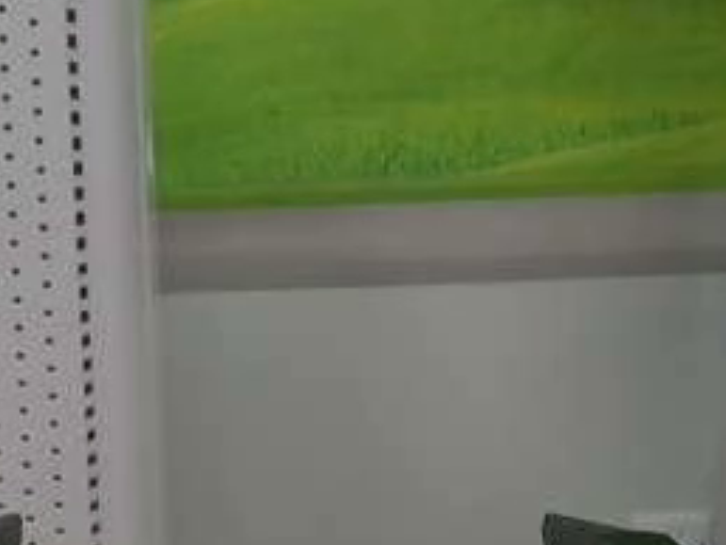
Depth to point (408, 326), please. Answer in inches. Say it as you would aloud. Forty-six inches
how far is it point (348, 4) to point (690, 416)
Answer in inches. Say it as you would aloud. Twenty-two inches
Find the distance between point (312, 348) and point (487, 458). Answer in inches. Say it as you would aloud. Nine inches
